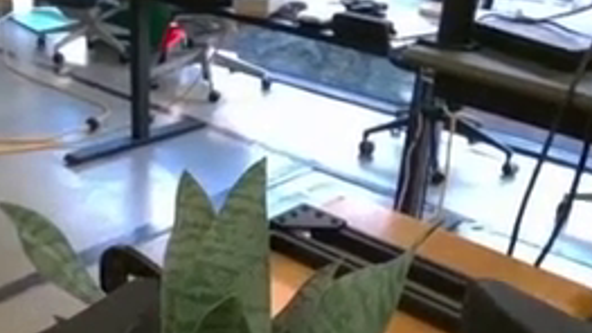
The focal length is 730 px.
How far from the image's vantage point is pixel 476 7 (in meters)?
1.07

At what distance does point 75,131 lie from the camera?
3720 mm

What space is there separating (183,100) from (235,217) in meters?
4.04

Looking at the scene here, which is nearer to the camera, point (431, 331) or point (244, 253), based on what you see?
point (244, 253)

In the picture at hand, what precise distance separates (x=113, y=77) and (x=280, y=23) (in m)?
2.64

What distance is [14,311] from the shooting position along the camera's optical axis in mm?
2211

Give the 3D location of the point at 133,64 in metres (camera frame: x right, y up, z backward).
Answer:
(-0.780, 0.489, -3.464)

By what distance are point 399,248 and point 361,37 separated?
1.46 m

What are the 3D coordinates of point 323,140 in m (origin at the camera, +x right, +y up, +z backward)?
(0.136, 0.135, -3.898)

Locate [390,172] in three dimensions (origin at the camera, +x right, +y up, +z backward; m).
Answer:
(0.453, -0.030, -3.589)

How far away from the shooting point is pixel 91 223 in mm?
2823

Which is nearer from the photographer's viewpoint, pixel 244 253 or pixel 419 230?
pixel 244 253

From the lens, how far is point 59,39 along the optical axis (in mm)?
5220

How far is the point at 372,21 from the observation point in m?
2.18

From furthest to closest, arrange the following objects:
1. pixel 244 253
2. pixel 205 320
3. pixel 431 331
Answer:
pixel 431 331 → pixel 244 253 → pixel 205 320

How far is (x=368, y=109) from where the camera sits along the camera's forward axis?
4.38 meters

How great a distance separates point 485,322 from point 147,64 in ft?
11.37

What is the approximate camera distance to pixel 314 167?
3.55 meters

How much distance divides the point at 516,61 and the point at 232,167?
2565 millimetres

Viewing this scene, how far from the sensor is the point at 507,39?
3.505 ft

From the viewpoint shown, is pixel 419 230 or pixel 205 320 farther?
pixel 419 230

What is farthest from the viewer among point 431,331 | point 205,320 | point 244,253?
point 431,331

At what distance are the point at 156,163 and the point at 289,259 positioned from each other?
275.4cm
